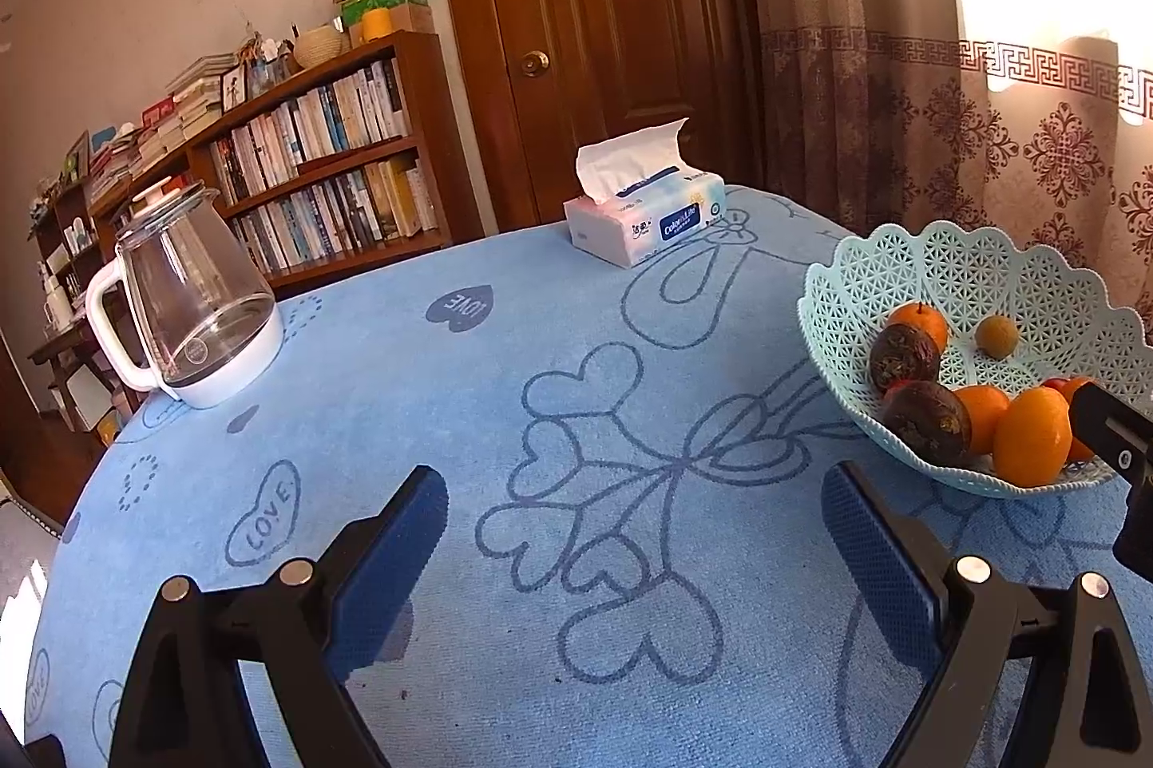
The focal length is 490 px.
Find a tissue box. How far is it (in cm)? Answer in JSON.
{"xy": [645, 215], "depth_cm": 40.7}
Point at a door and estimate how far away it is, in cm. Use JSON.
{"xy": [608, 4], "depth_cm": 108.3}
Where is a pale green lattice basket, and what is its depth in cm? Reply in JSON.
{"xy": [1039, 283], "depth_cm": 24.2}
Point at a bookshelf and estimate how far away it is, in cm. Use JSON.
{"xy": [304, 156], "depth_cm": 107.0}
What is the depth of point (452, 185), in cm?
117.0
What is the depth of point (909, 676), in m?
0.123
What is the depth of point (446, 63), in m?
1.135
